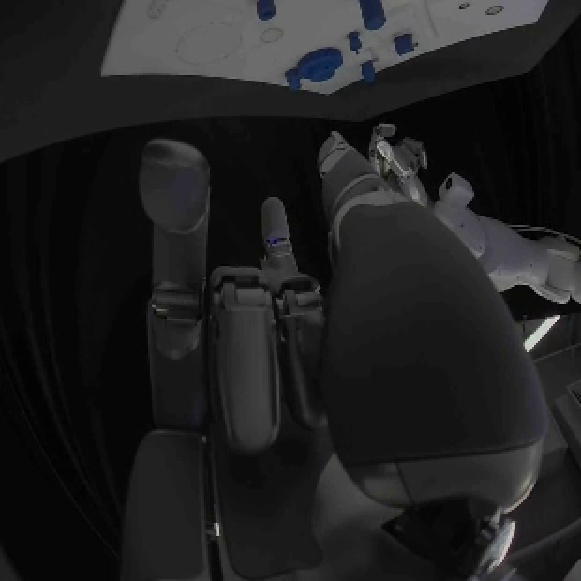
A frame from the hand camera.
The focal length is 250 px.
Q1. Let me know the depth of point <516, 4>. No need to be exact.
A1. around 5 in

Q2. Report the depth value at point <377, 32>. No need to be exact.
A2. around 8 in

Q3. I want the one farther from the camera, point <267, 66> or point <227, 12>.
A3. point <267, 66>

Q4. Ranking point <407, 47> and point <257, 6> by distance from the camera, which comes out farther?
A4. point <407, 47>

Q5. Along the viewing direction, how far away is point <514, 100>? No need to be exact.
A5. around 31 in

